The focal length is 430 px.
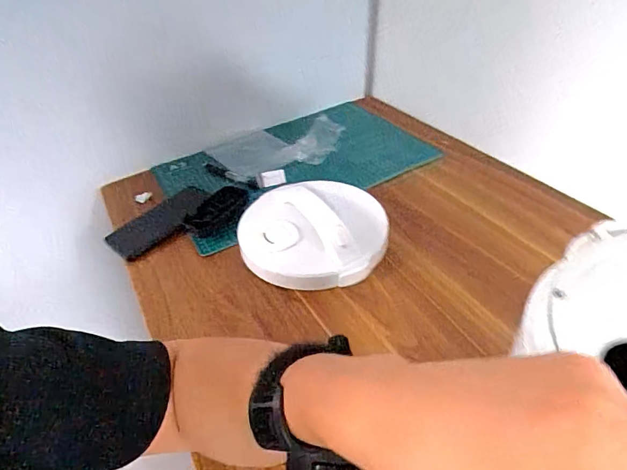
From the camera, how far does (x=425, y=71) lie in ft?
3.307

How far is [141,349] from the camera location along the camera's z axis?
1.050 ft

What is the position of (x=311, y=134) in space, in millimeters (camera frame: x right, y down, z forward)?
(-4, -182, 774)

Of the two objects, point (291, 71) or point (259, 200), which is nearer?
point (259, 200)

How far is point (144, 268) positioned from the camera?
0.591m

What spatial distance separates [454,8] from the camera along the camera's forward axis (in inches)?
33.62

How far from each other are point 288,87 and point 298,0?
39.5 centimetres

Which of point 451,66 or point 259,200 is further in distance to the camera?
point 451,66

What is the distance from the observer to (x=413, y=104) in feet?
3.735

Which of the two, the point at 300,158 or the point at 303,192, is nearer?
the point at 303,192

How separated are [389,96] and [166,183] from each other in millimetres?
677

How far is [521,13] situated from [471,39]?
0.105m

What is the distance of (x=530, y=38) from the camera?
0.976 metres

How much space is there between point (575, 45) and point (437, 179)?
0.618 metres

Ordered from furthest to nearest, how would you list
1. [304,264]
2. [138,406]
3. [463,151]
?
[463,151]
[304,264]
[138,406]

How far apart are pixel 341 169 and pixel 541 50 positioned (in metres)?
0.634

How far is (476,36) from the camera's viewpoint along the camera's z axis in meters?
0.931

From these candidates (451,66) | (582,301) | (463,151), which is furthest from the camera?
(451,66)

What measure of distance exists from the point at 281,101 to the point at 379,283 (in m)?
0.549

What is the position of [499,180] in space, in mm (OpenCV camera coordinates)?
(301, -89, 687)

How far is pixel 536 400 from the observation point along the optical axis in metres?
0.132

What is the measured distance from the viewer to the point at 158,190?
2.383ft

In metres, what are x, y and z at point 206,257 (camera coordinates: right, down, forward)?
(-0.149, 0.031, 0.592)
